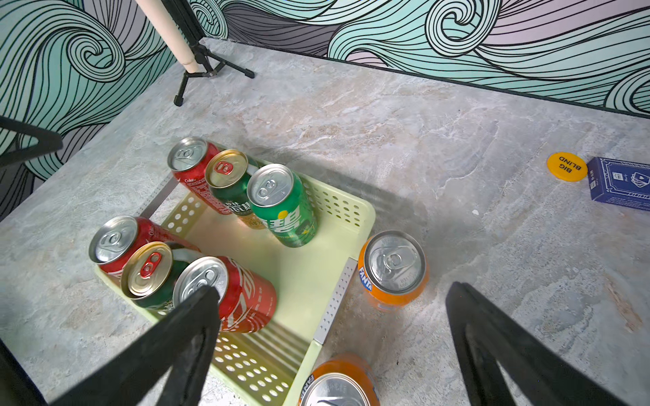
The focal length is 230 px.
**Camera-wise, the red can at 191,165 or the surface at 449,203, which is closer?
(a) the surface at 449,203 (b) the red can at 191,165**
(b) the red can at 191,165

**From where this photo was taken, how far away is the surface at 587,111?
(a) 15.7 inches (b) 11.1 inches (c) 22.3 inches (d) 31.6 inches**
(a) 15.7 inches

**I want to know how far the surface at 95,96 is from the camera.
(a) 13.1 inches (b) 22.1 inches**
(b) 22.1 inches

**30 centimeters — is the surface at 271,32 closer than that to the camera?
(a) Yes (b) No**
(b) No

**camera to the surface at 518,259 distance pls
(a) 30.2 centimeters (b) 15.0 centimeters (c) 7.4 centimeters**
(a) 30.2 centimeters

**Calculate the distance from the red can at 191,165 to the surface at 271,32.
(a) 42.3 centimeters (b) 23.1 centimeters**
(a) 42.3 centimeters

